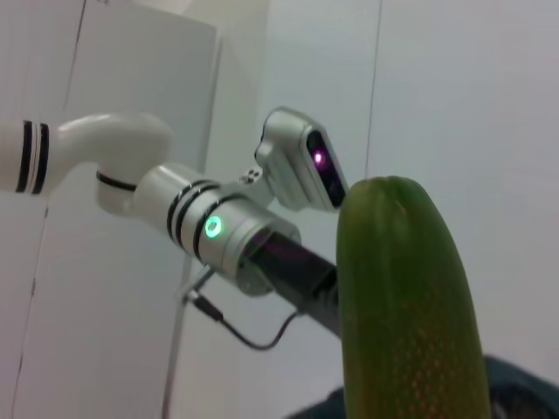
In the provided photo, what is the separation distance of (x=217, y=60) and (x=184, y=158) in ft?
0.853

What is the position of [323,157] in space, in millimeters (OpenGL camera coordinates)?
(26, 37, -363)

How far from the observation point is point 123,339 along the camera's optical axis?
125.6 cm

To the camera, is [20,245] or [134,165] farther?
[20,245]

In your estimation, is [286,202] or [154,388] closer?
[286,202]

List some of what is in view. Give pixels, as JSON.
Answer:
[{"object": "cucumber", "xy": [406, 305]}]

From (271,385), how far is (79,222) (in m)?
0.662

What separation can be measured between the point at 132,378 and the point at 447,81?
1.019 meters

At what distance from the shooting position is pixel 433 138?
0.579 meters

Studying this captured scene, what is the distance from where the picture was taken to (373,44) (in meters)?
0.710

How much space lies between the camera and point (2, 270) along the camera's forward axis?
1174mm

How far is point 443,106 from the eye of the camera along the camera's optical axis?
1.879 ft

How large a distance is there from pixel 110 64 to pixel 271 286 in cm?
116.7

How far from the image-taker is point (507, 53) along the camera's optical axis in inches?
19.94

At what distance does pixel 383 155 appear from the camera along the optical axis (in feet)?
2.144

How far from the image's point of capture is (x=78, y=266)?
1232 millimetres

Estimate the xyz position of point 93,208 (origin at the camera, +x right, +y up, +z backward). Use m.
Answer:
(-0.454, 0.007, -1.255)

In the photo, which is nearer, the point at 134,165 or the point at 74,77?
the point at 134,165
